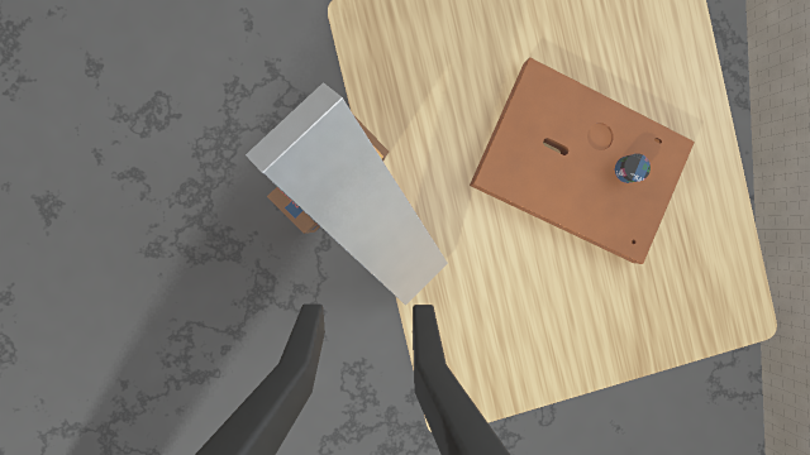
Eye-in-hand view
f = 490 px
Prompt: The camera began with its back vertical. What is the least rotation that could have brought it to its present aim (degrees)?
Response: 83

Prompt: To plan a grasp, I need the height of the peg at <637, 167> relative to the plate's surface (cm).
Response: 1.6

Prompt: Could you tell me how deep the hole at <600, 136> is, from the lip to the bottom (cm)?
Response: 0.3

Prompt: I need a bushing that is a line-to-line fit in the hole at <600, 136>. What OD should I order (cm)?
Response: 2.6

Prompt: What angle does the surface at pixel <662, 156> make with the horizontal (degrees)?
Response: 0

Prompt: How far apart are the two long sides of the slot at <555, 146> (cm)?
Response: 0.8

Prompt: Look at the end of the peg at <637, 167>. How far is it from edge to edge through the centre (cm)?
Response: 2.5

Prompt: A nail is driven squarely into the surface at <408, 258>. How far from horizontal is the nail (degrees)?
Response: 35

